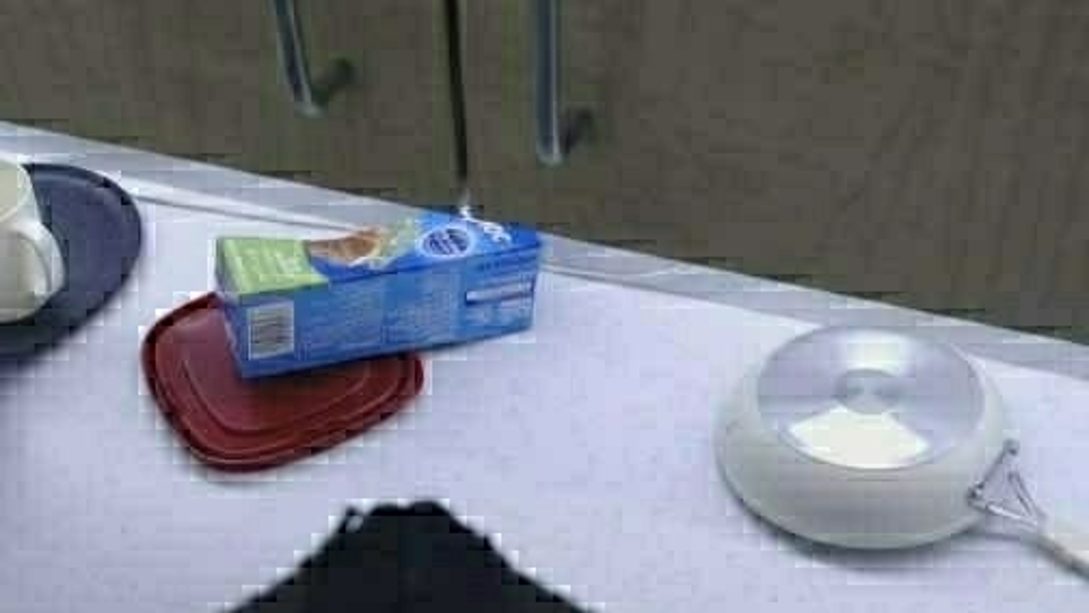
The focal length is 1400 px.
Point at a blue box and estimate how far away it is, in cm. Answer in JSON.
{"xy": [428, 281], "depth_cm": 78.0}
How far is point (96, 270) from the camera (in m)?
0.88
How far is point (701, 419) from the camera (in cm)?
78.6
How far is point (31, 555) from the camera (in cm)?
74.9
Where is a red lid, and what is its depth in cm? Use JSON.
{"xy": [247, 424], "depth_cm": 78.9}
